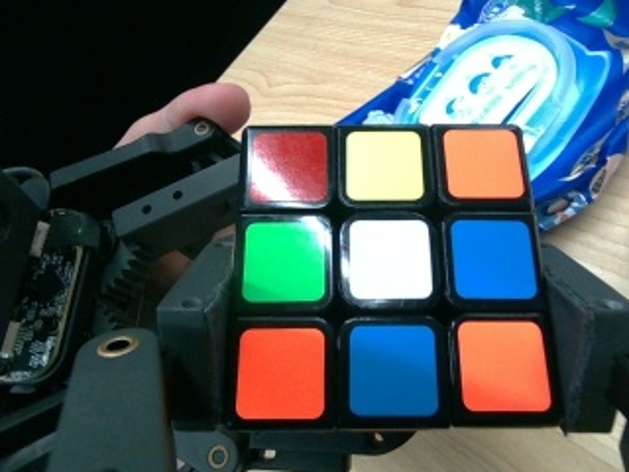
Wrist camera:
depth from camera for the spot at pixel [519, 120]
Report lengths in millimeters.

Depth: 196 millimeters.

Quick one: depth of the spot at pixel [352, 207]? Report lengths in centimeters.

Close to 8.2 centimeters.

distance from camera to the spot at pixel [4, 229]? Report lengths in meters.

It's about 0.101 meters away.

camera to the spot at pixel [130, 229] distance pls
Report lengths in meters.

0.126 meters from the camera.

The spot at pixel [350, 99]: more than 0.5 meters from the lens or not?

No.

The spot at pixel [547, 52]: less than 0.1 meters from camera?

No.

